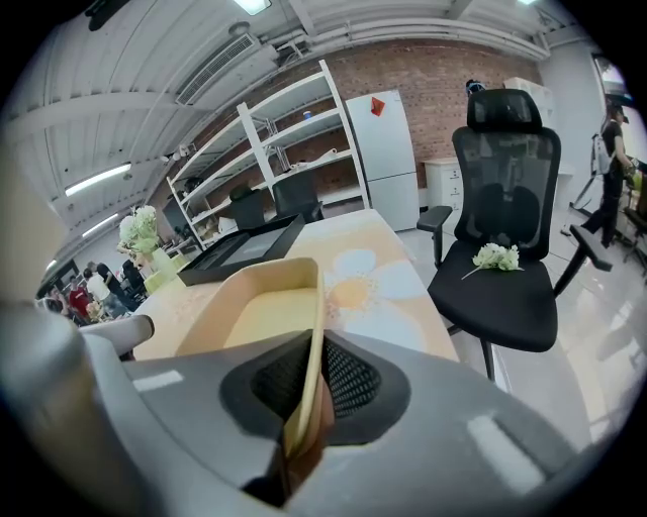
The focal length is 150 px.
| the point at <244, 141> z-depth (centimeters) | 187.9 |
| the point at <342, 240> vs the point at <317, 158> nearer camera | point at <342, 240> |
| the point at <244, 141> / the point at <435, 181> distance (centimeters) | 267.9 |
| 3D dist the point at <342, 240> to the point at <317, 158> (centimeters) | 204.6 |
| the point at <448, 269> distance from lens (centimeters) | 51.0 |
| 3D dist the point at <448, 269> to the point at <421, 222> (centimeters) | 25.1 |
| depth to the point at <435, 181> (centimeters) | 138.9 |
